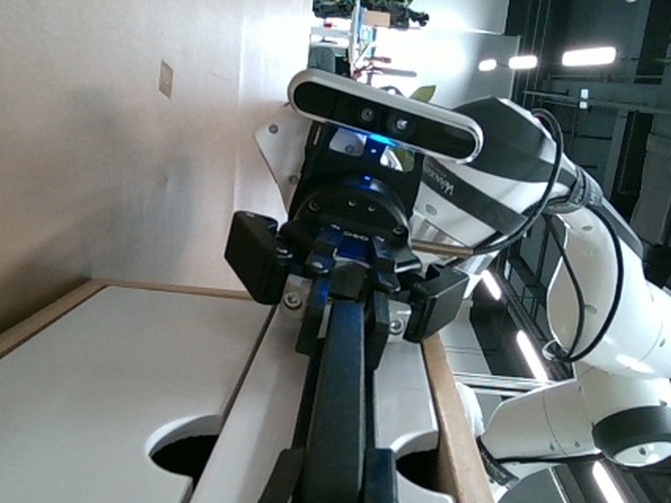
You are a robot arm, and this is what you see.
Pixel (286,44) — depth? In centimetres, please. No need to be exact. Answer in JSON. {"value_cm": 113}
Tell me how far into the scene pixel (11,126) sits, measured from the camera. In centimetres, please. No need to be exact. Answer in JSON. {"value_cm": 28}
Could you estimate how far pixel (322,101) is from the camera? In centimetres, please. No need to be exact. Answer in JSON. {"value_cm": 30}
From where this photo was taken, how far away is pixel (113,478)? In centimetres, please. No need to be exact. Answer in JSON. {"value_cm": 19}
